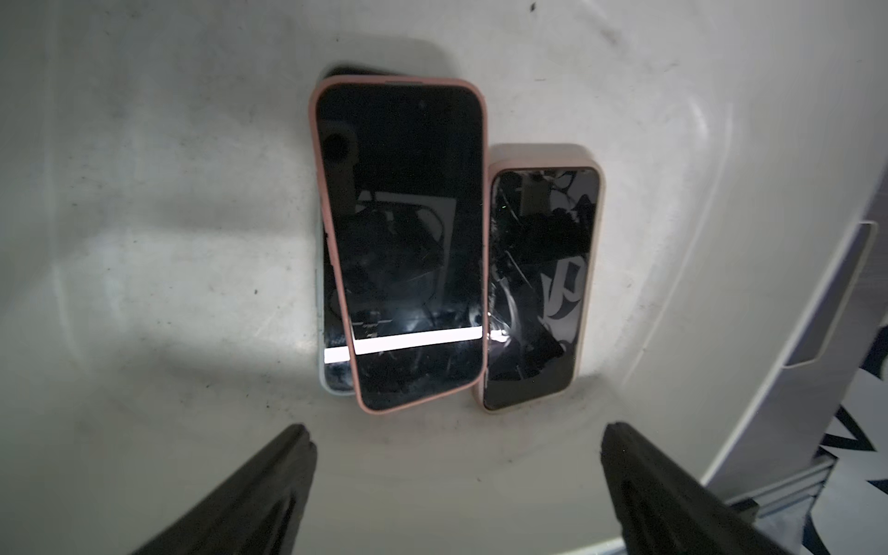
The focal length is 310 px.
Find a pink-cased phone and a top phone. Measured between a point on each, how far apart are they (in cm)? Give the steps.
Pink-cased phone: at (343, 79), depth ≈ 11.3 cm
Top phone: at (399, 137), depth ≈ 12.5 cm
Difference across the image ≈ 2.4 cm
Depth difference = 12.5 − 11.3 = 1.2 cm
Straight-line distance = √(difference across the image² + depth difference²) = √(2.4² + 1.2²) = 2.7 cm
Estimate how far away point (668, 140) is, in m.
0.190
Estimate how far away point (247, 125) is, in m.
0.125
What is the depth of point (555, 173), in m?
0.164
